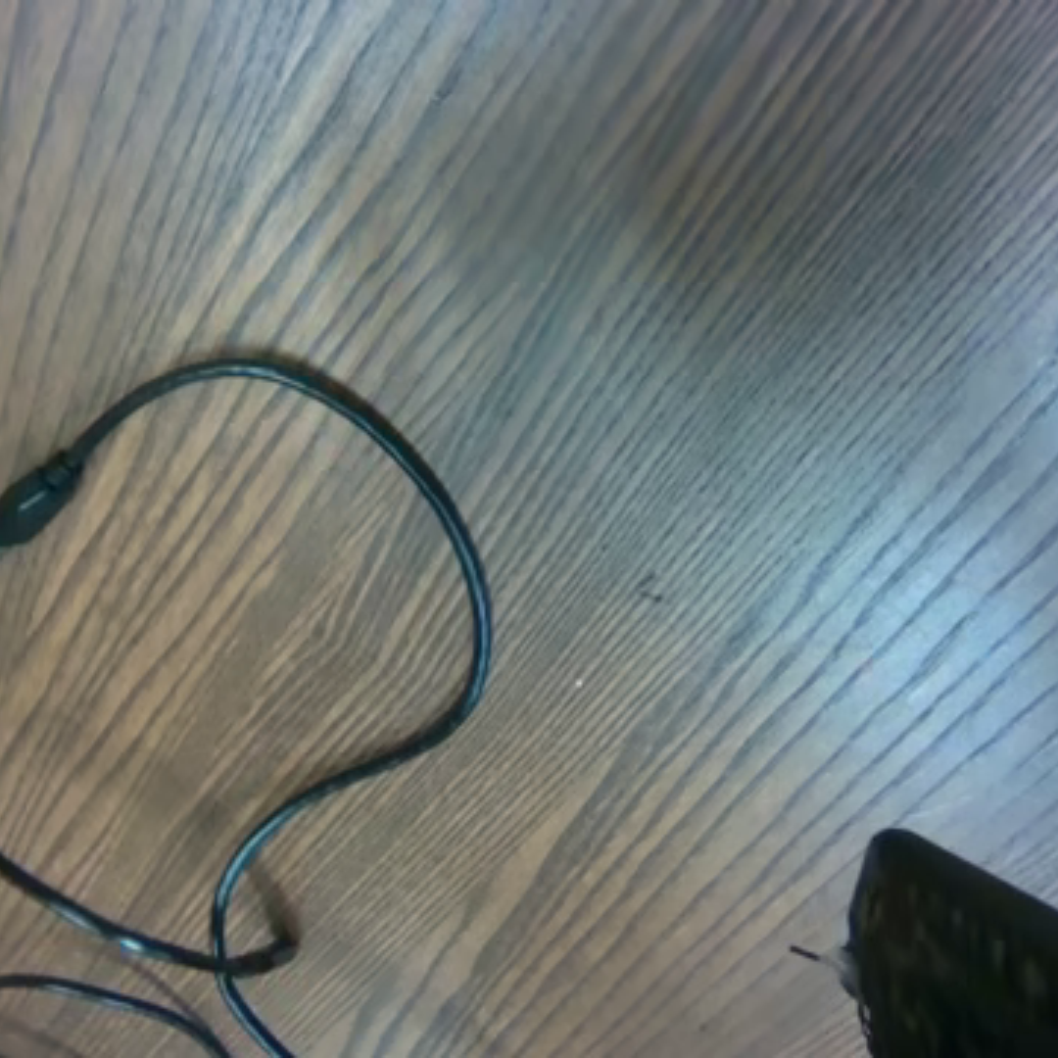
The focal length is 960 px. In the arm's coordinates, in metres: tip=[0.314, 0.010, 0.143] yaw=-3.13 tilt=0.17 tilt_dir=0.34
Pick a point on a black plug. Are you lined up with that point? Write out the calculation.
Black plug: at (27, 504)
Where the gripper would land: (500, 375)
Gap right in the image ≈ -0.132 m
Gap up in the image ≈ -0.044 m
Image right, in the arm's axes = (cos(yaw), sin(yaw)) = (cos(-3.13), sin(-3.13)) = (-1.000, -0.012)
Image up, in the arm's axes = (-sin(yaw), cos(yaw)) = (0.012, -1.000)
Move = gap right × image right + gap up × image up = -0.132 × (-1.000, -0.012) + (-0.044) × (0.012, -1.000) = (0.131, 0.046) m
Goal = tip + move = (0.314, 0.010) + (0.131, 0.046) = (0.445, 0.056) m
Length of the move = √(0.131² + 0.046²) = 0.139 m
Lined up (within 0.02 m)? 0.139 ≥ 0.02, so no
